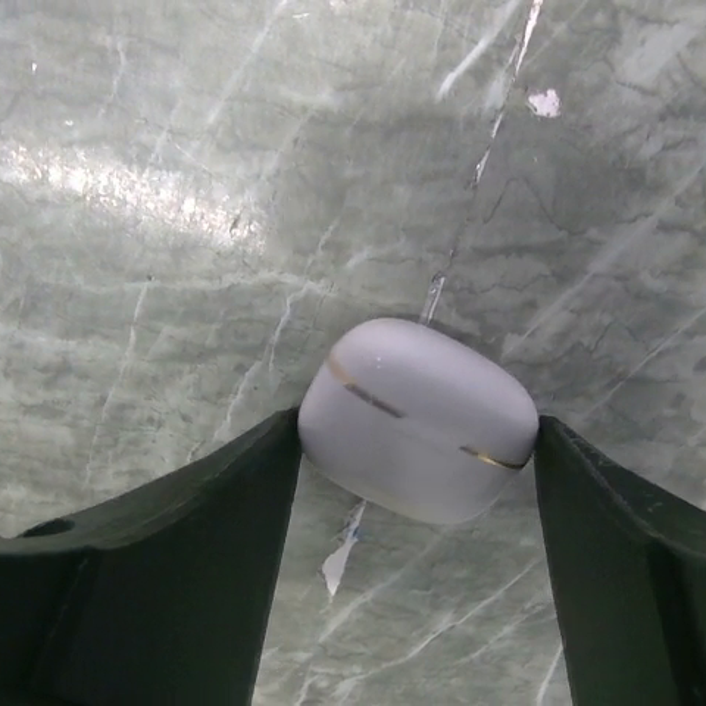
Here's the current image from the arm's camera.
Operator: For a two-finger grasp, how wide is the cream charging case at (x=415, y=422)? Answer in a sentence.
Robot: To grasp the cream charging case at (x=415, y=422), the gripper must open about 5.1 cm.
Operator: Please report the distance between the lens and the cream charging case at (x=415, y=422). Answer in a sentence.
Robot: From the lens, the cream charging case at (x=415, y=422) is about 12.7 cm away.
